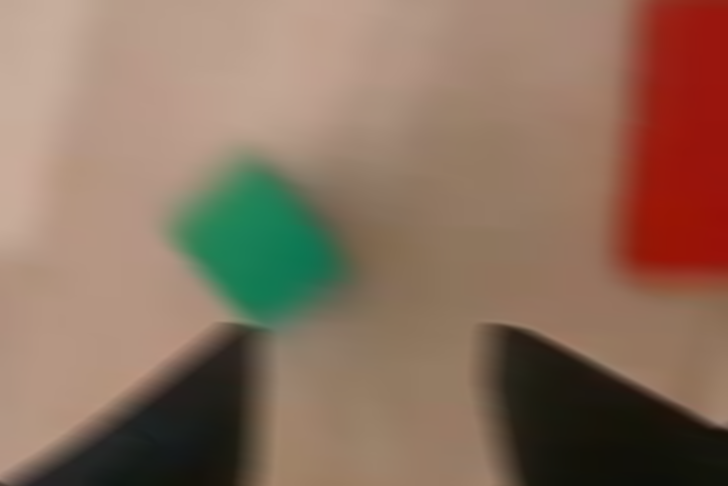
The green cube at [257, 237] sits 75 mm from the gripper's fingertips.
